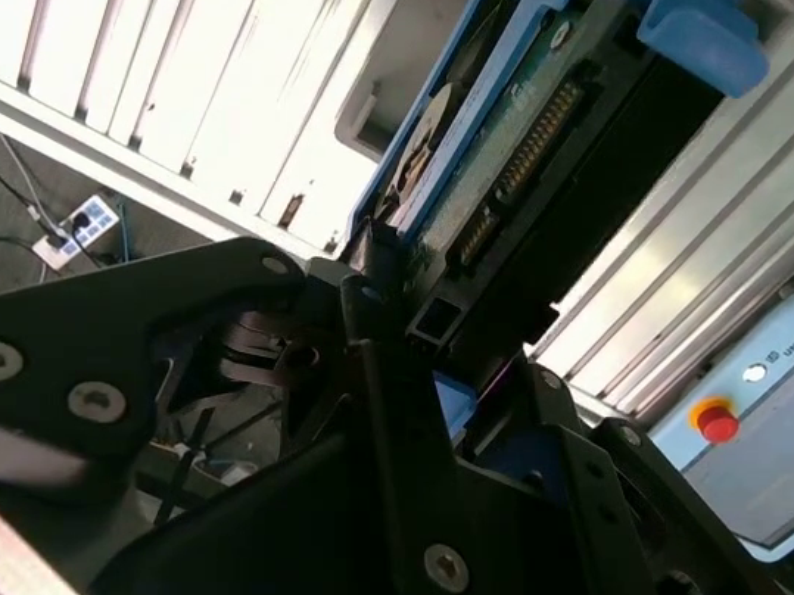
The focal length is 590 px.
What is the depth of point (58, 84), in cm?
40.1
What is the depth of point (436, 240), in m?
0.123
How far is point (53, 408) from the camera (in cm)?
6.5
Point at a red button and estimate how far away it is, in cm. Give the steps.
Pixel: (719, 424)
Opposite edges: (704, 411), (731, 438)
Size in the image = √((731 - 704)² + (438 - 411)²) = 38 px
Real size ≈ 3.0 cm
Depth = focal length · real size / size in the image = 590 · 3.0 / 38 = 46.6 cm
